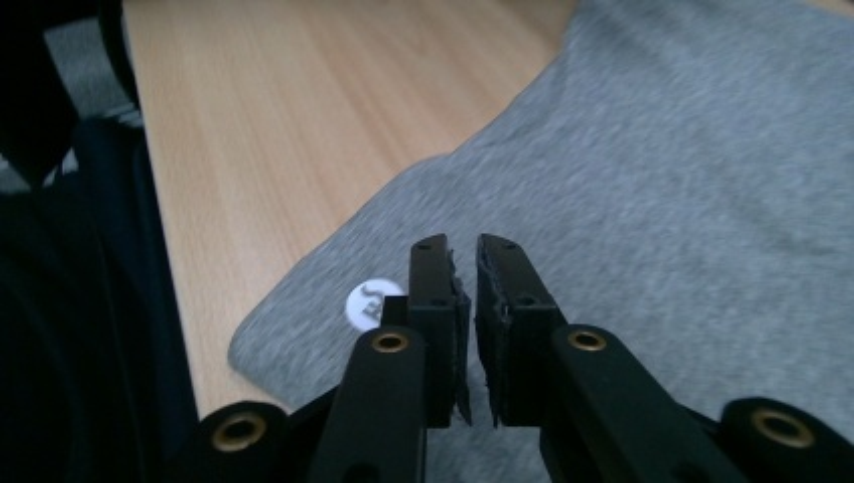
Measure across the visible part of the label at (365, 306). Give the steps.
Physical size: about 1.8 cm
Edge pixels: (351, 322), (392, 280)
Apparent size = sqrt((392 - 351)^2 + (322 - 280)^2) = 59 px
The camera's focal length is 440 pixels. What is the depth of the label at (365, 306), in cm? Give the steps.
Distance from the camera = focal length * physical size / apparent size = 440 * 1.8 / 59 = 13.4 cm
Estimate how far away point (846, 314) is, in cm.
12.6
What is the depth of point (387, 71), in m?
0.197
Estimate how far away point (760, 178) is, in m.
0.154
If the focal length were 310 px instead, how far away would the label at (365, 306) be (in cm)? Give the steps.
Distance from the camera = focal length * physical size / apparent size = 310 * 1.8 / 59 = 9.5 cm
